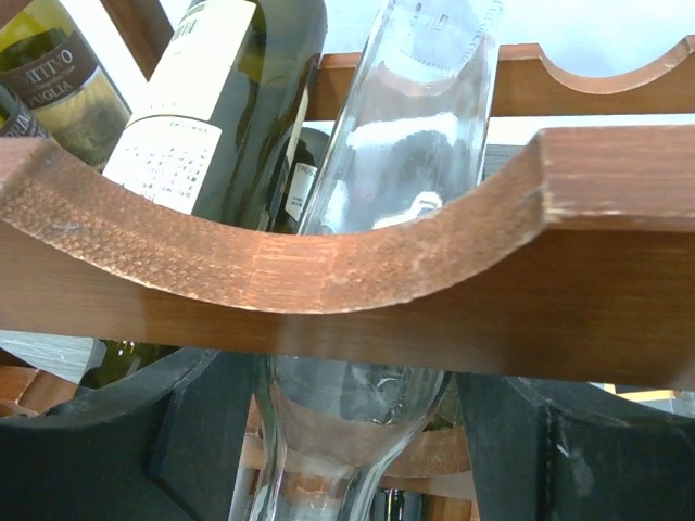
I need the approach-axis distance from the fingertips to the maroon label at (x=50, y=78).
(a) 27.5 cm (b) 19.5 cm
b
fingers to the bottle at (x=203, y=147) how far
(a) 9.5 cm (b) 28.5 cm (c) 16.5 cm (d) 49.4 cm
a
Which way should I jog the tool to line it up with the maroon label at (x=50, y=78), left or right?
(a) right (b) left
b
